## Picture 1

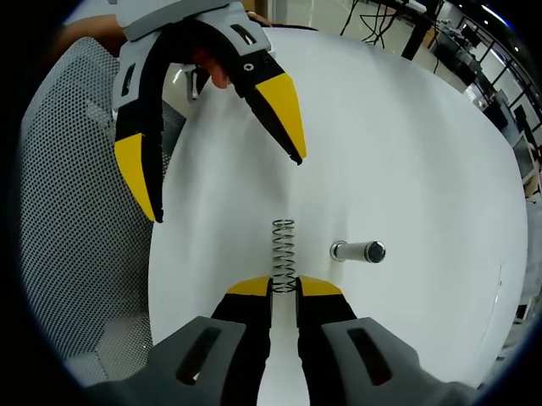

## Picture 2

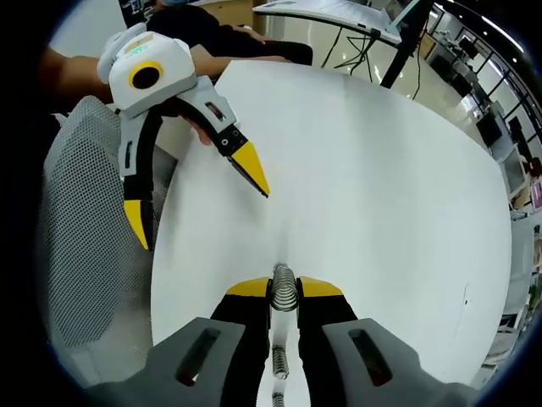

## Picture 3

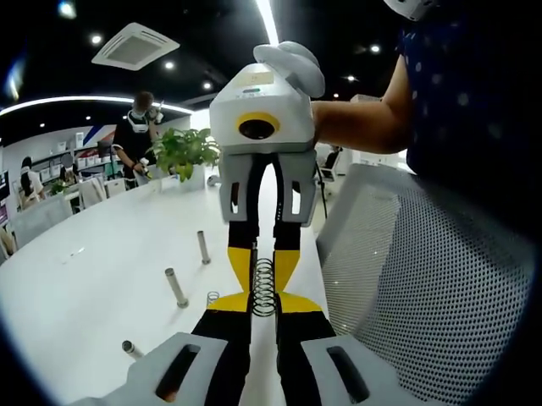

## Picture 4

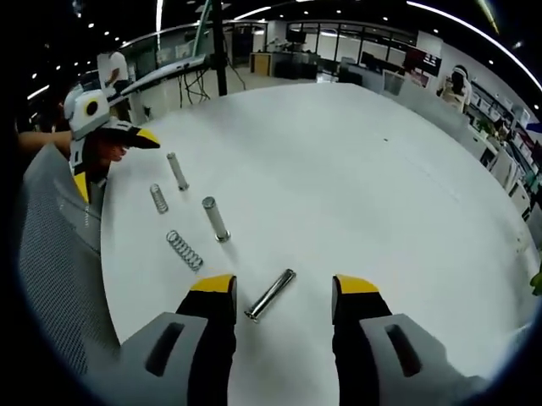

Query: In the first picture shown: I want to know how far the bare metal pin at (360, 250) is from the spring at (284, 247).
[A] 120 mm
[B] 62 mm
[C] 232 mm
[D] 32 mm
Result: B
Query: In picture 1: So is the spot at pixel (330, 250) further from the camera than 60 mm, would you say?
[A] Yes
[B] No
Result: A
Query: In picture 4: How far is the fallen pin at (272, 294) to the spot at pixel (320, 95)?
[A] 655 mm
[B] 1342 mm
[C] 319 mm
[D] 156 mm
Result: A
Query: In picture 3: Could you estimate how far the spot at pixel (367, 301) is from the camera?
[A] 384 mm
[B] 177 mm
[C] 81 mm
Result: B
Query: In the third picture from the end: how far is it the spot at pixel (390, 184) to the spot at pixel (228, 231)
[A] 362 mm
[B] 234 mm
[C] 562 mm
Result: B
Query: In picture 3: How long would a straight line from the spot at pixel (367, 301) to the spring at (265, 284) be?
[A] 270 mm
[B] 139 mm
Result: B
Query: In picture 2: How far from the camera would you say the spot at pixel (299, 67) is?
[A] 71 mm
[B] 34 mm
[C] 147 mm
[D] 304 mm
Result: D
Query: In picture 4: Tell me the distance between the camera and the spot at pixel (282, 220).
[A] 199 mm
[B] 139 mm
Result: A
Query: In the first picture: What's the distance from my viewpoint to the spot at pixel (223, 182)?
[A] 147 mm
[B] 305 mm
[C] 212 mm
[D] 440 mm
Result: A
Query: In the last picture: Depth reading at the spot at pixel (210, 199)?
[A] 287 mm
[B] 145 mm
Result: B
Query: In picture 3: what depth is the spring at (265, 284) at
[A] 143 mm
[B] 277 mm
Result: A
